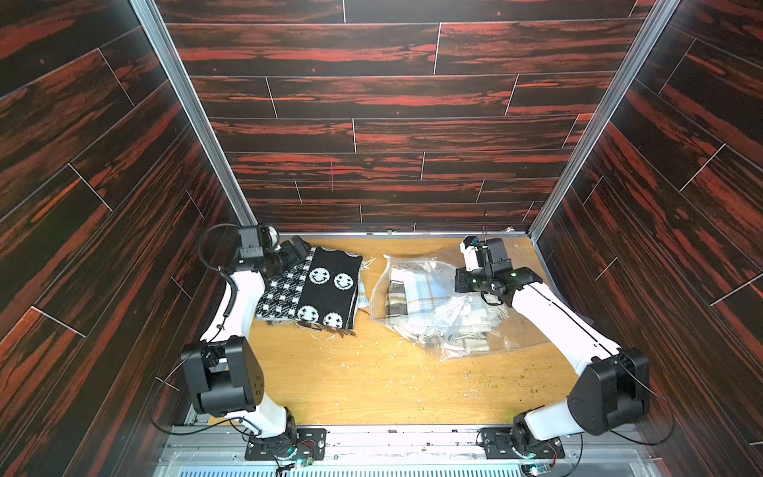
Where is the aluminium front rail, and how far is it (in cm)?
(615, 448), 74.8 cm
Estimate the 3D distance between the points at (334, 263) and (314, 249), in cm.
8.6
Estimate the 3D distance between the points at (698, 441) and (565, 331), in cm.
47.8
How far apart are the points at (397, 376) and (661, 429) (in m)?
0.654
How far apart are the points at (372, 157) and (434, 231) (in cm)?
45.5
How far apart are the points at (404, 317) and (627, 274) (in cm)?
62.0
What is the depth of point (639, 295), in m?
0.751
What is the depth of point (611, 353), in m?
0.443
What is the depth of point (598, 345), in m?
0.456
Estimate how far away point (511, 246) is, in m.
1.187
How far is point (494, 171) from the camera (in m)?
1.005
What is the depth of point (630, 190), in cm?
77.3
